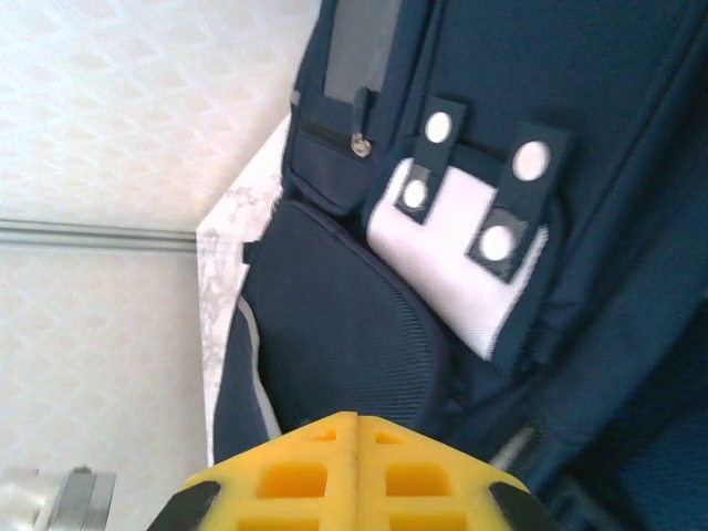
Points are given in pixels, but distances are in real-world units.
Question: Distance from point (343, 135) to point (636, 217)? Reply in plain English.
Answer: The actual distance between point (636, 217) and point (343, 135) is close to 19.4 centimetres.

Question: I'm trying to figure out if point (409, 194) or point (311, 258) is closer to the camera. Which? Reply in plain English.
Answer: Comparing how far point (409, 194) and point (311, 258) are from the camera, the nearer is point (409, 194).

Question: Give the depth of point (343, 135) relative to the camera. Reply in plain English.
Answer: Point (343, 135) appears at a camera distance of 29.4 centimetres.

